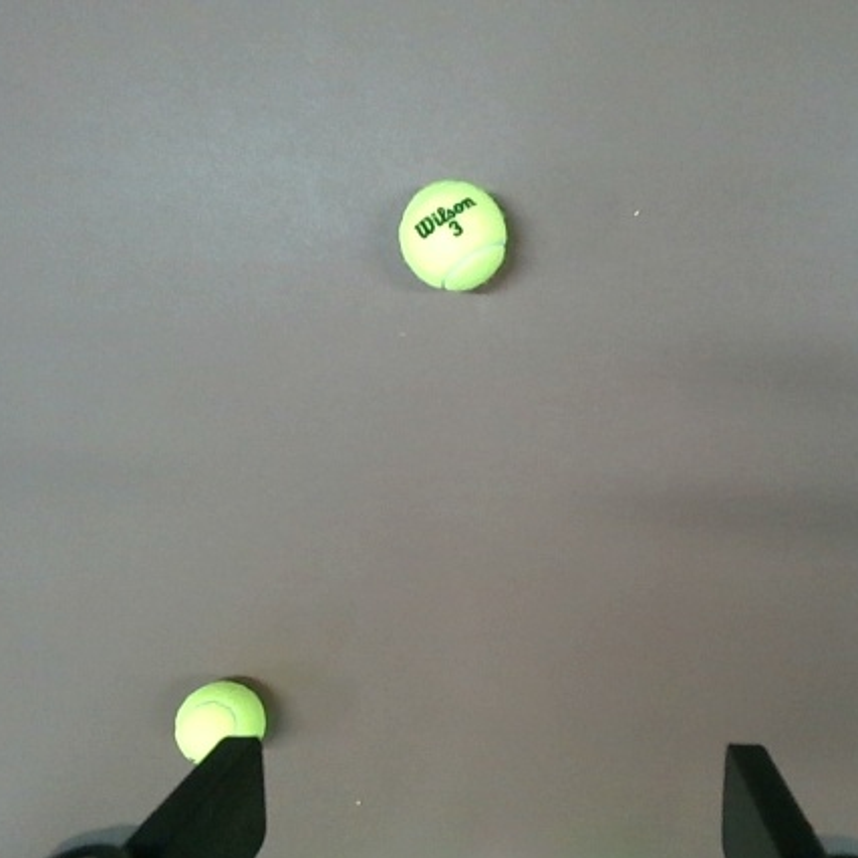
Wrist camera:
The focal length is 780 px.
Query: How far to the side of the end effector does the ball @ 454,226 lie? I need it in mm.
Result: Looks like 46 millimeters left.
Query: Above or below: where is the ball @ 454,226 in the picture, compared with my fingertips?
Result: The ball @ 454,226 appears above the fingertips in the picture.
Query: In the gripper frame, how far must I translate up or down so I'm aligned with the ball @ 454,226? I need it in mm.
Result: It's 198 millimeters up.
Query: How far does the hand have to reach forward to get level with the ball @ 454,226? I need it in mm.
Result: Roughly 337 millimeters.
